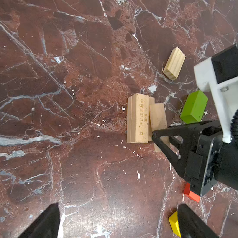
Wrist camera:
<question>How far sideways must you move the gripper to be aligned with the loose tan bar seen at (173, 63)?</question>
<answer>Lining my fingers up with the loose tan bar seen at (173, 63) takes a sideways move of 11.5 cm to the right.</answer>
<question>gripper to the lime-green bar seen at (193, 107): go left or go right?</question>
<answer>Relative to the gripper, the lime-green bar seen at (193, 107) is on the right.</answer>
